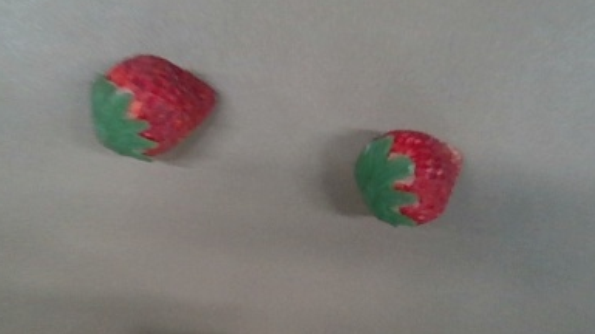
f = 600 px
Hey, how wide's the strawberry at column 150, row 102?
[A] 68mm [B] 32mm
=> [B] 32mm
How far from the camera would you say the strawberry at column 150, row 102 is?
[A] 745mm [B] 458mm [C] 172mm [D] 281mm
=> [C] 172mm
